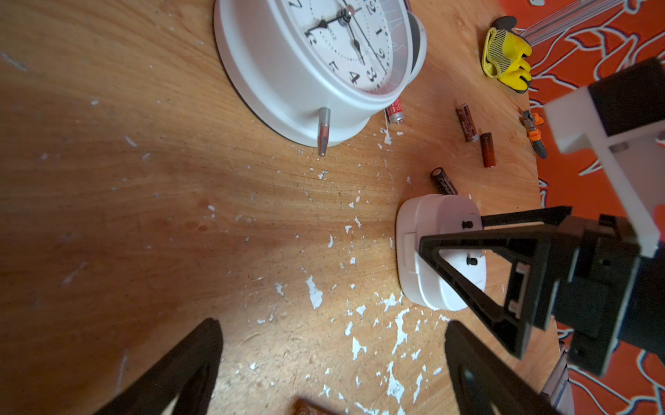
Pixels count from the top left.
<question>On a mirror-reversed display of this view, which side of the white alarm would the red battery seen at (x=469, y=130) show up on, left or right?</question>
<answer>left</answer>
<question>Flicking between left and right images of a stereo camera here, which would appear to jump more: the white alarm or the red battery seen at (x=469, y=130)?</question>
<answer>the white alarm</answer>
<question>Someone says the red battery seen at (x=469, y=130) is farther from the camera than the white alarm. Are they right?</question>
<answer>yes</answer>
<question>If a flashlight at the red battery seen at (x=469, y=130) were aimed straight at the white alarm, which way across the photo would its beam point, left or right?</question>
<answer>left</answer>
